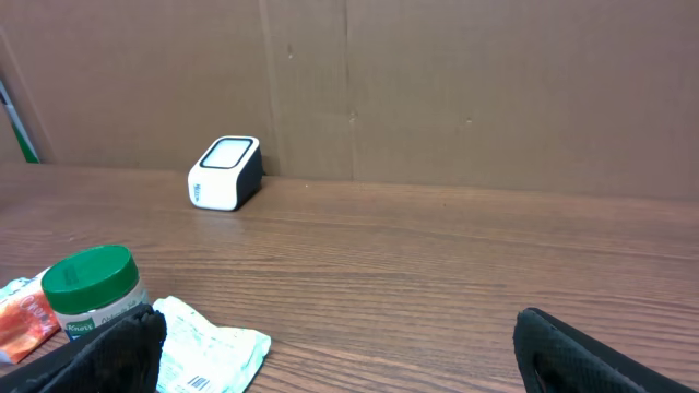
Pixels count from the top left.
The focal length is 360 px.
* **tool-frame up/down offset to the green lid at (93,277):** down: 10.9 centimetres
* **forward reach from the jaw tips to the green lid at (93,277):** 15.9 centimetres
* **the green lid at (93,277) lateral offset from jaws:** left: 20.7 centimetres
